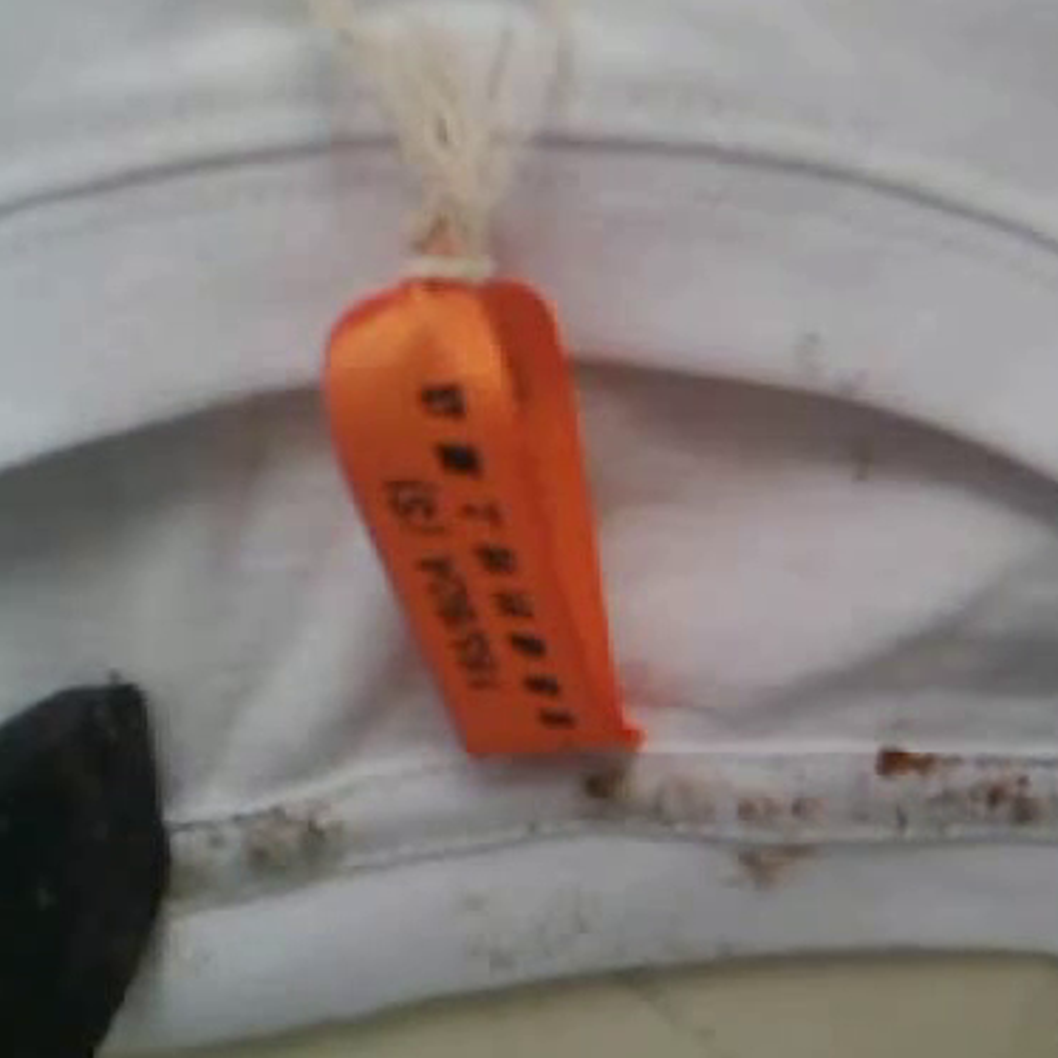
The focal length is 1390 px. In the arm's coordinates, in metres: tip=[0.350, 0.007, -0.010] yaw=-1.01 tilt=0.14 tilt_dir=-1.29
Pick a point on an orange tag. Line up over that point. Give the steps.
Orange tag: pixel (485, 510)
Going straight down, the gripper lands at: (687, 702)
Gap right in the picture ≈ -0.017 m
Gap up in the picture ≈ 0.031 m
Picture right, in the arm's axes = (cos(yaw), sin(yaw)) = (cos(-1.01), sin(-1.01)) = (0.532, -0.847)
Picture up, in the arm's axes = (-sin(yaw), cos(yaw)) = (0.847, 0.532)
Move = gap right * picture right + gap up * picture up = -0.017 * (0.532, -0.847) + 0.031 * (0.847, 0.532) = (0.017, 0.031) m
New position = tip + move = (0.350, 0.007) + (0.017, 0.031) = (0.367, 0.038) m
Length of the move = sqrt(0.017^2 + 0.031^2) = 0.035 m
Already lined up (within 0.02 m)? 0.035 >= 0.02, so no
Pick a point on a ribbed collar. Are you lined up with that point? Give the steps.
Ribbed collar: pixel (920, 343)
Going straight down, the gripper lands at: (687, 702)
Gap right in the picture ≈ 0.020 m
Gap up in the picture ≈ 0.036 m
Picture right, in the arm's axes = (cos(yaw), sin(yaw)) = (cos(-1.01), sin(-1.01)) = (0.532, -0.847)
Picture up, in the arm's axes = (-sin(yaw), cos(yaw)) = (0.847, 0.532)
Move = gap right * picture right + gap up * picture up = 0.020 * (0.532, -0.847) + 0.036 * (0.847, 0.532) = (0.041, 0.002) m
New position = tip + move = (0.350, 0.007) + (0.041, 0.002) = (0.391, 0.009) m
Length of the move = sqrt(0.041^2 + 0.002^2) = 0.041 m
Lined up (within 0.02 m)? 0.041 >= 0.02, so no
